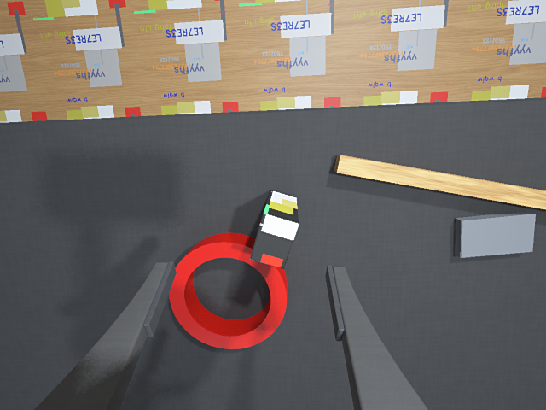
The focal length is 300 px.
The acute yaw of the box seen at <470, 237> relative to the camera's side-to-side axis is 7°.
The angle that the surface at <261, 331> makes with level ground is 1°.
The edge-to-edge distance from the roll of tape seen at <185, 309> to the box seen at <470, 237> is 6in.
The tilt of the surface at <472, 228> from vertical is 90°.
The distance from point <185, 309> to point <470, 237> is 10in.
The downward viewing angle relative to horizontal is 76°.
